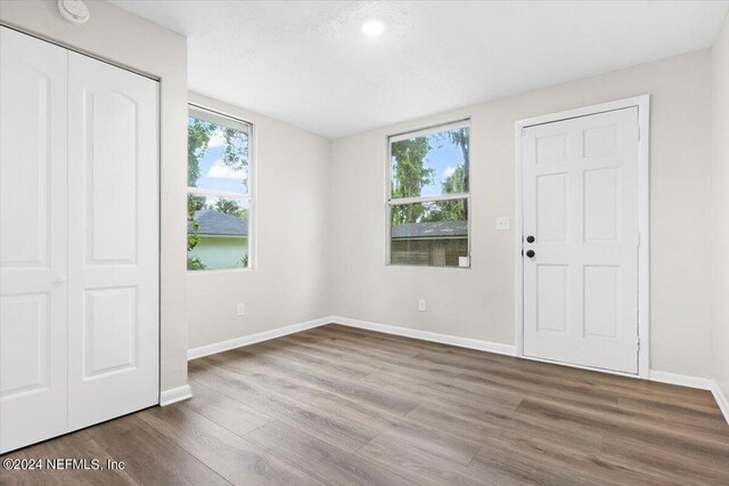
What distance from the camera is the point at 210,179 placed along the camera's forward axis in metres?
3.68

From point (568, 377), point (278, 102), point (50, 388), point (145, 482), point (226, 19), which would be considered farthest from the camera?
point (278, 102)

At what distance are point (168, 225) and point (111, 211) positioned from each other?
1.10 feet

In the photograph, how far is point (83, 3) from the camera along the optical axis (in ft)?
6.78

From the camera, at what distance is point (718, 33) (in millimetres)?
2479

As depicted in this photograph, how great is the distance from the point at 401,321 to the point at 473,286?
1001 millimetres

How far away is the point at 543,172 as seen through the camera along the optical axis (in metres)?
3.35

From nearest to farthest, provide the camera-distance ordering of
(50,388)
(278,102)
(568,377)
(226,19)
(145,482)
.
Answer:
(145,482)
(50,388)
(226,19)
(568,377)
(278,102)

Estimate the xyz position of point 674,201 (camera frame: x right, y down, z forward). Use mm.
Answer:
(2400, -321, 2795)

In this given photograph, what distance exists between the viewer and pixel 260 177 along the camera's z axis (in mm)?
4066

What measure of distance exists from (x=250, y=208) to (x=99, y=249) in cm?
193

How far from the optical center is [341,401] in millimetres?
2484

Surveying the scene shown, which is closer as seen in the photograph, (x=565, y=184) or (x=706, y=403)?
(x=706, y=403)

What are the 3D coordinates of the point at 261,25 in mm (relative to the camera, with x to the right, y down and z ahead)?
(-693, -1459, 2430)

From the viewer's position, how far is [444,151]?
4.11 meters

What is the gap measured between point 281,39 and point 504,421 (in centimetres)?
294

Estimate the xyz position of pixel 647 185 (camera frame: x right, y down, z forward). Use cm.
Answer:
(225, -46, 288)

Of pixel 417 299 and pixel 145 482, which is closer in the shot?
pixel 145 482

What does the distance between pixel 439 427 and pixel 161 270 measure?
6.66 ft

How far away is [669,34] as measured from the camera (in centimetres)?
252

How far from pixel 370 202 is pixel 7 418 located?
3650mm

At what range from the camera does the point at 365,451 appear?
1.87m

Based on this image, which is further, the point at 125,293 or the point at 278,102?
the point at 278,102
